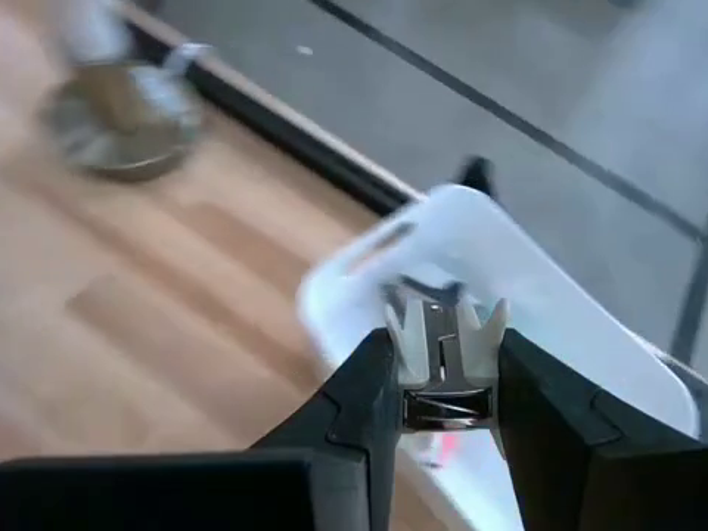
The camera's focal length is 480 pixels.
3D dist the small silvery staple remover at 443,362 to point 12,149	37.6 cm
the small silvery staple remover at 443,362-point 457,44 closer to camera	the small silvery staple remover at 443,362
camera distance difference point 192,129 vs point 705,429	7.0 cm
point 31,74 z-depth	39.1 cm
